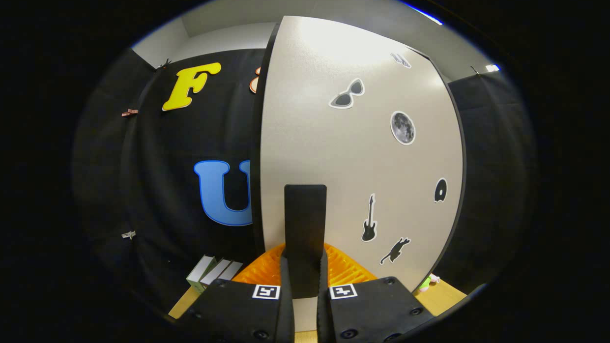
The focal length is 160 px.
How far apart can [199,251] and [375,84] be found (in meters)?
0.88

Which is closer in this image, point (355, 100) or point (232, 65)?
point (355, 100)

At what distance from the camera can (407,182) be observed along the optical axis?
17.6 cm

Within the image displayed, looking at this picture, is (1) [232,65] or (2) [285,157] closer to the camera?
(2) [285,157]

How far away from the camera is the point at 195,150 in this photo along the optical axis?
55.0 centimetres

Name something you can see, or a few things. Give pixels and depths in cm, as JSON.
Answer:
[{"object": "cabinet door", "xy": [332, 141], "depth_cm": 16.0}, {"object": "cabinet handle", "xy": [305, 234], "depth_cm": 11.5}]

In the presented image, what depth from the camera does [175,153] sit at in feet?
1.73

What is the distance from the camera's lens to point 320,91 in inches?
6.11

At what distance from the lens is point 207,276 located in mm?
262

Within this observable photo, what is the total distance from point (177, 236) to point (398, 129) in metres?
0.88

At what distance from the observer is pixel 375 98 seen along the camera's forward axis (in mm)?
165

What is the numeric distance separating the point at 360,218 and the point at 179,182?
698 millimetres

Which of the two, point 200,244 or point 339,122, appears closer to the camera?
point 339,122

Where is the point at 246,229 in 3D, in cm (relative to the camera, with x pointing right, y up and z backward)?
(-23.9, -26.8, -58.8)

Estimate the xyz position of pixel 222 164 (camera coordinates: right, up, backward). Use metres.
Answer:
(-0.324, 0.032, -0.576)

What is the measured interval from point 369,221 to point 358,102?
0.518ft

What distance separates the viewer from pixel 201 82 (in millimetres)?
535

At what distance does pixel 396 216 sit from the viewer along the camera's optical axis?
174 mm
